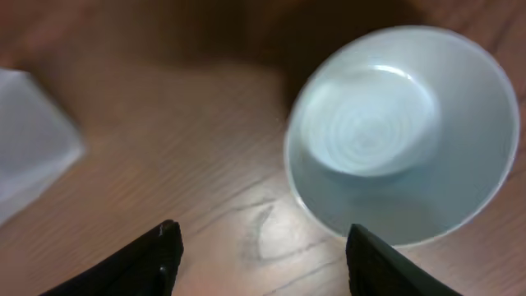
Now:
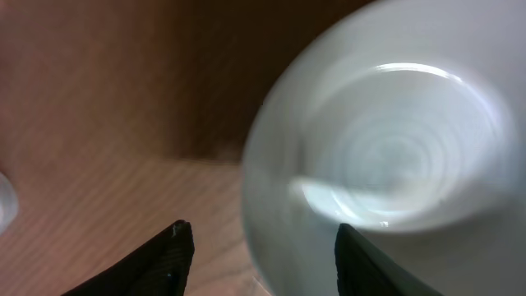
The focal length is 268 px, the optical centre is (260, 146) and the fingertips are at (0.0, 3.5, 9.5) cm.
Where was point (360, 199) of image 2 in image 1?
[346, 155]
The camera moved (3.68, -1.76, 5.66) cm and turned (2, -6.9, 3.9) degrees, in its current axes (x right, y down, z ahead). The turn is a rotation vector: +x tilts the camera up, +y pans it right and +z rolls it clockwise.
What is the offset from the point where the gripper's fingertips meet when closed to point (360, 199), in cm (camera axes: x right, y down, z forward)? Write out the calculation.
Same point in image 1: (346, 155)
Lens distortion: small
With the camera's turn undone = (346, 155) rotated by (-2, 6.9, -3.9) degrees = (384, 158)
Disparity in y = 158 - 199 = -41 px
Pixels from centre = 158 - 146 = 12 px
Depth = (focal length * move down - pixels from centre * move ahead) / disparity = (268 * (-1.76) - 12 * 5.66) / (-41) = (-471.68 - 67.92) / (-41) = -539.6 / (-41) = 13.2 cm
Right of the camera = (x - centre x) * depth / focal length = (360 - 260) * 13.2 / 268 = 4.9 cm
Down from the camera = (y - centre y) * depth / focal length = (199 - 146) * 13.2 / 268 = 2.6 cm
From the fingertips = (right, down, depth) - fingertips = (4.9, 2.6, 13.2) - (0.0, 3.5, 9.5) = (4.9, -0.9, 3.7) cm
Is that point where the fingertips would close? no
